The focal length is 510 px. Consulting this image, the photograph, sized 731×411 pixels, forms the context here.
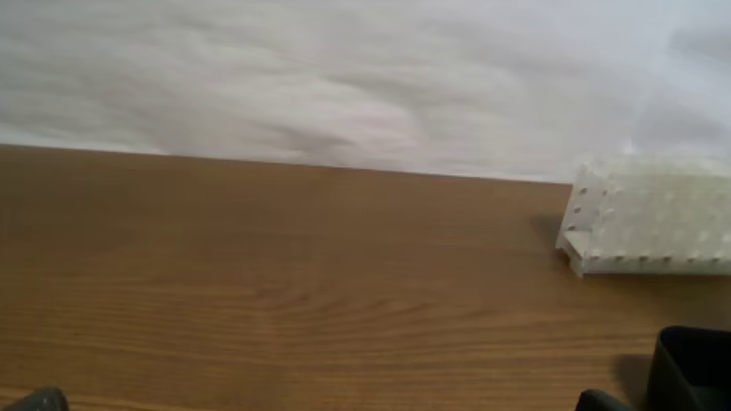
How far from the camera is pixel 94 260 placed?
42.2 cm

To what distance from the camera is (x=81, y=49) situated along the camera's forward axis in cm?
58.6

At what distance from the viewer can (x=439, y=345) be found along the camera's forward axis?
1.207 ft

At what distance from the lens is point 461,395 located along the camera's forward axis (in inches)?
12.84

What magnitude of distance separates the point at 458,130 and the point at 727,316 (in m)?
0.318

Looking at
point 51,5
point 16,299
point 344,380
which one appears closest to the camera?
point 344,380

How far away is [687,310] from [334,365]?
293 mm

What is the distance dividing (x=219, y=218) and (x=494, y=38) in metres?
0.351

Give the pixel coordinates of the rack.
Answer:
[677, 217]

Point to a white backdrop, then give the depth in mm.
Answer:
(295, 41), 581 mm

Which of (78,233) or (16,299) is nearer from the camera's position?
(16,299)

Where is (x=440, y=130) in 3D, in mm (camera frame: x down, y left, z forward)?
(-88, -87, 624)

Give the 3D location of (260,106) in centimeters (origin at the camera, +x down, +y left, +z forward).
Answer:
(-11.8, 12.7, 61.4)

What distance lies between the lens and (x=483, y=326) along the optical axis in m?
0.391

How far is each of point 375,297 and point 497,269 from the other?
120 millimetres

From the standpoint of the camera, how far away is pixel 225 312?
1.237 ft

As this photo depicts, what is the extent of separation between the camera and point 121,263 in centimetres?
42.3

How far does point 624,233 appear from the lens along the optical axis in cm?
45.6

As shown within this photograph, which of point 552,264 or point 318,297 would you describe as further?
point 552,264
